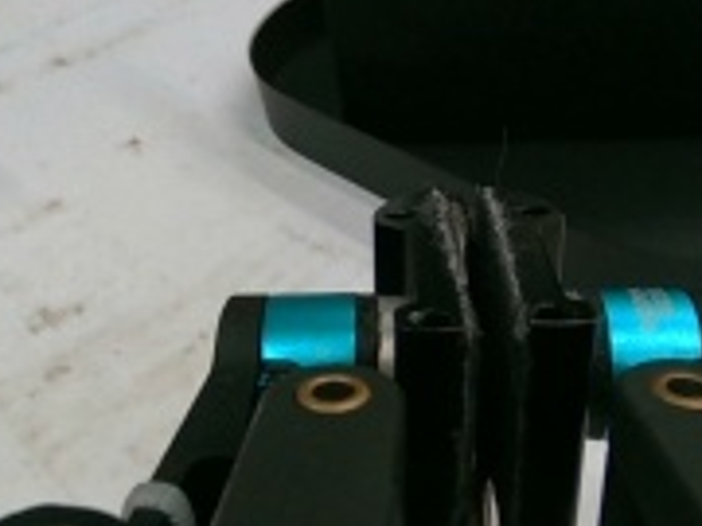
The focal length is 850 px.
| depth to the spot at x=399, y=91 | 34.9 centimeters |
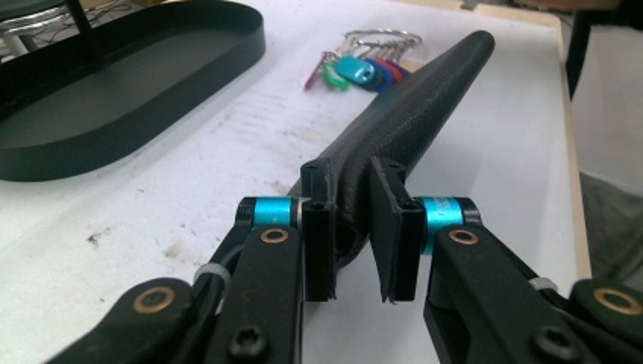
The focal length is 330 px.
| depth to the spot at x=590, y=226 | 29.6 centimeters |
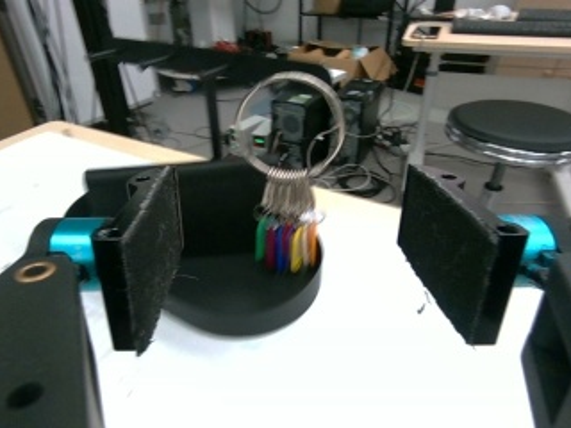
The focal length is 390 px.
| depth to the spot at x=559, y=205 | 162.0 centimeters |
